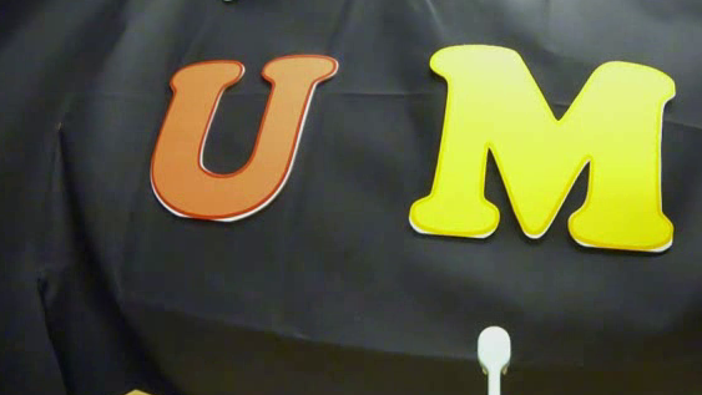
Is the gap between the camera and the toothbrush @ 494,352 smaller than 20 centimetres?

Yes.

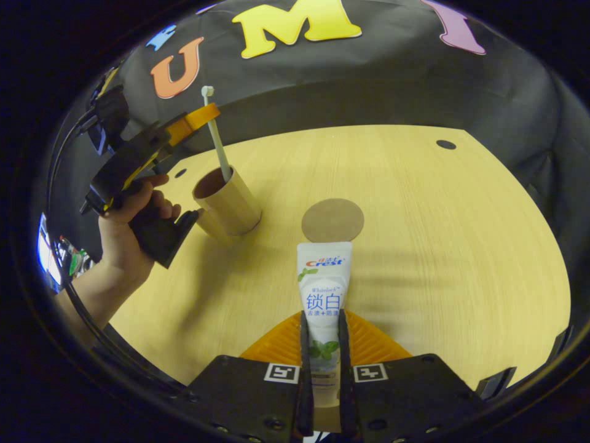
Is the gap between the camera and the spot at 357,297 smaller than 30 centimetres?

Yes.

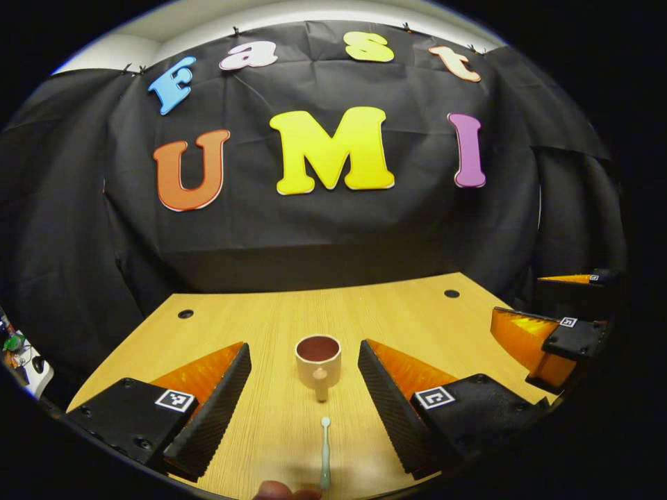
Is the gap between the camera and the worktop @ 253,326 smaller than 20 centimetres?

No.

